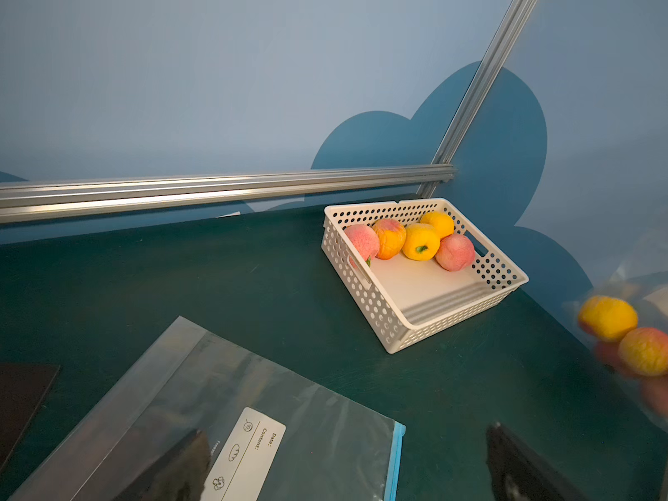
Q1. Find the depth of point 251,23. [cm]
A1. I'd estimate 38.5 centimeters.

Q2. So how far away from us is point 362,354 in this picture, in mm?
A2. I'd estimate 389 millimeters.

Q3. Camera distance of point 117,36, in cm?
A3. Roughly 32.9 centimeters from the viewpoint.

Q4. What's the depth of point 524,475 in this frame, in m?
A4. That's 0.068 meters.

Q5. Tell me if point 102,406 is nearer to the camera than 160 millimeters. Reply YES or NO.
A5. NO

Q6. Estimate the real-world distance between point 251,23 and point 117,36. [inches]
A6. Just about 5.9 inches.

